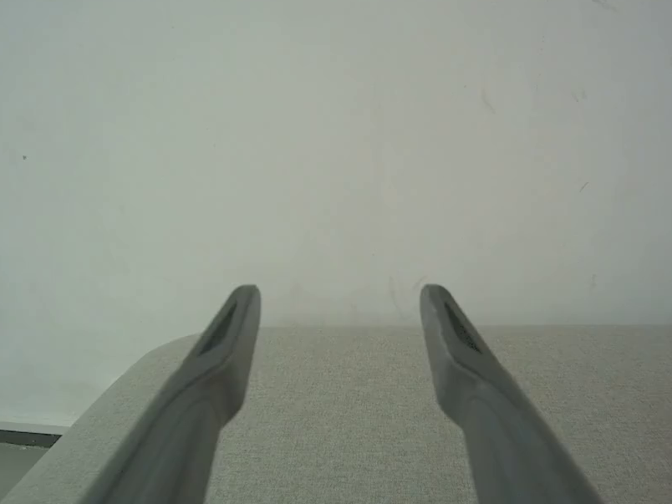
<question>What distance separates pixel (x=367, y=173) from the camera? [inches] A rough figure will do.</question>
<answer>About 21 inches</answer>
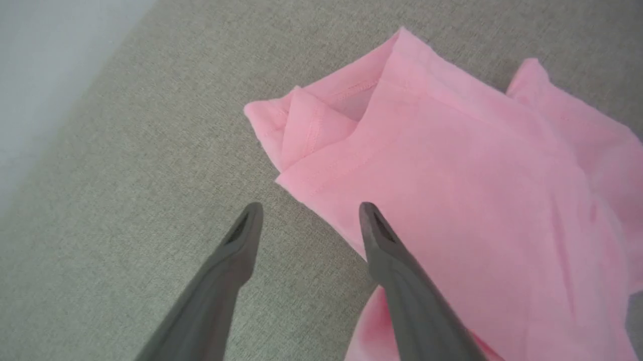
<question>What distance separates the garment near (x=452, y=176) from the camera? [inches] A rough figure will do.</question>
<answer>About 5 inches</answer>
